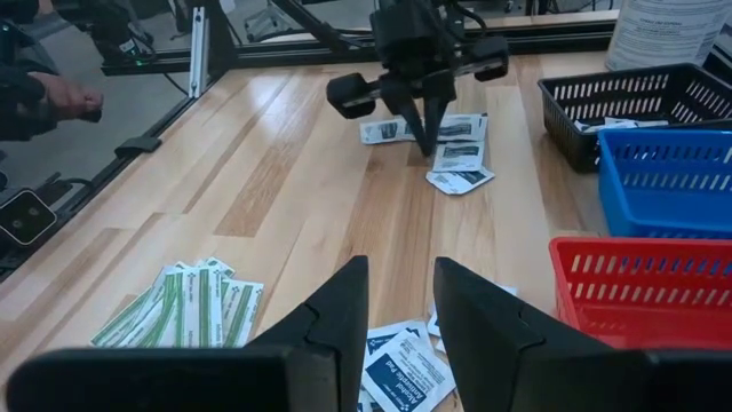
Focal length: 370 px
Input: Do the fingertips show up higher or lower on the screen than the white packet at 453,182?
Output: The fingertips are lower in the shot.
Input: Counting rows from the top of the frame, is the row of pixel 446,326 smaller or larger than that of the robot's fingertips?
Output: The row number is larger for pixel 446,326.
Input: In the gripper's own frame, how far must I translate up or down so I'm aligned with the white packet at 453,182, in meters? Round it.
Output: Shift 0.05 m down.
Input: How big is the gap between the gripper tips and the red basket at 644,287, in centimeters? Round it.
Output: 21 cm in a straight line.
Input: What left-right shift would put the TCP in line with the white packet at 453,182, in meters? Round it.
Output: Should be 0.08 m right.
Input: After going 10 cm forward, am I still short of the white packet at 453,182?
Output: yep
